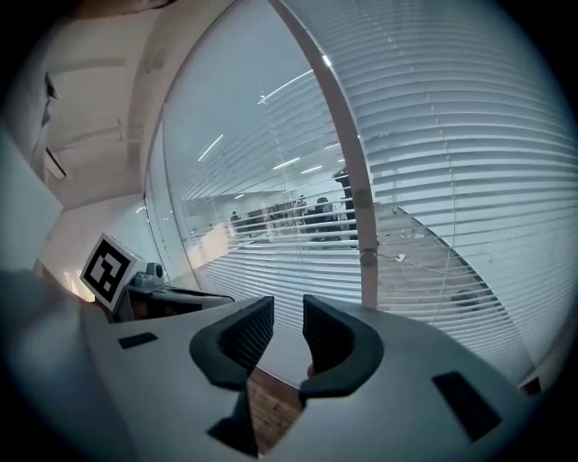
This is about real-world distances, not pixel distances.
Going straight from the spot at pixel (254, 143) to the spot at pixel (200, 130) covers 26.4 centimetres.
The direct distance between the spot at pixel (397, 291) and the spot at pixel (221, 115) works out to 53.1 centimetres.
The depth of the spot at pixel (224, 121) is 26.8 centimetres.
From the lens, the spot at pixel (370, 197) is about 16.5 centimetres away.
The z-distance from the camera to the spot at pixel (397, 291) is 17.3 centimetres.
The spot at pixel (227, 147) lies at a distance from the spot at pixel (370, 197) of about 32.5 centimetres.
Between the spot at pixel (254, 143) and the spot at pixel (200, 130), the more distant from the lens is the spot at pixel (200, 130).
